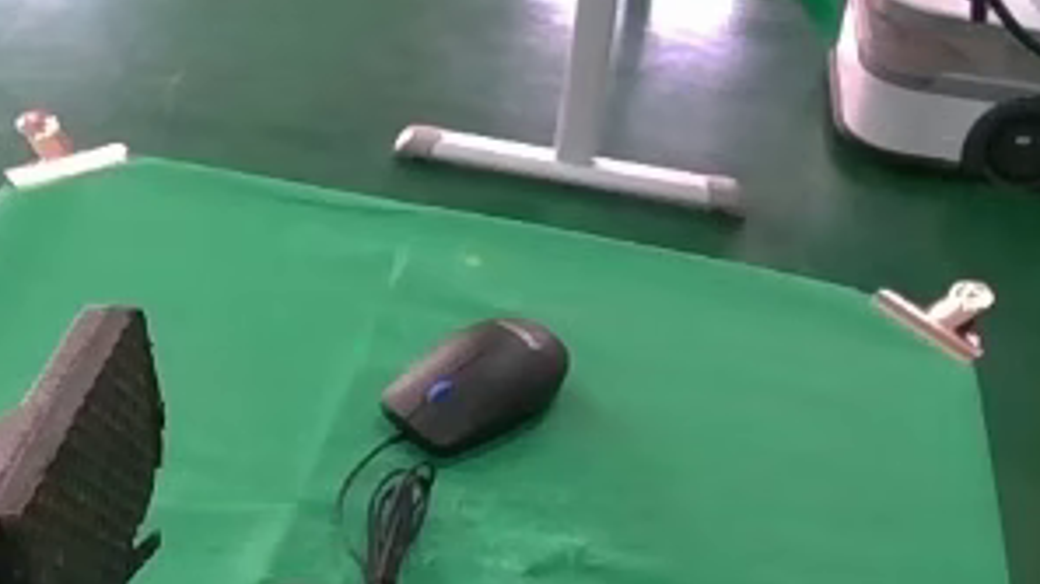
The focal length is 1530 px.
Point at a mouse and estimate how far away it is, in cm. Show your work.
Position in the image: (470, 393)
Edge pixels: (404, 435), (552, 336)
Size in pixels = sqrt((552 - 404)^2 + (435 - 336)^2) = 178 px
True size: about 9.3 cm
Depth = focal length * true size / size in pixels = 1530 * 9.3 / 178 = 79.9 cm
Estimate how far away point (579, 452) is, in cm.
75.3
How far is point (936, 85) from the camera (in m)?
2.31
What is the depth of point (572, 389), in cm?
79.4
